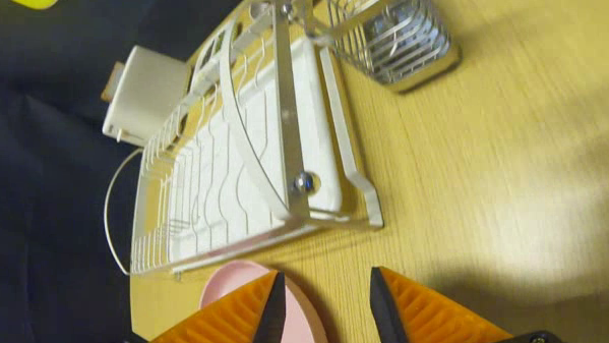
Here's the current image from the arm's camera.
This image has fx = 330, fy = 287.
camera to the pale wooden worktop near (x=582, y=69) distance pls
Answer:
Around 14.9 cm.
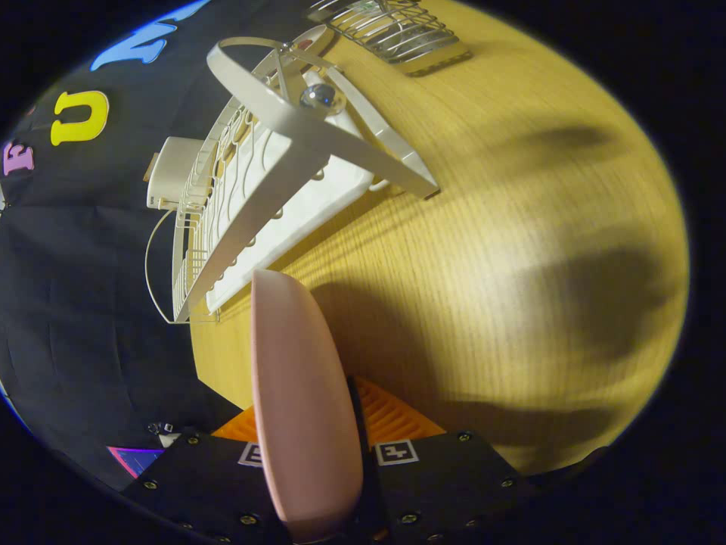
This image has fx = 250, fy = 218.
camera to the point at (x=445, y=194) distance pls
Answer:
Around 11.9 cm.
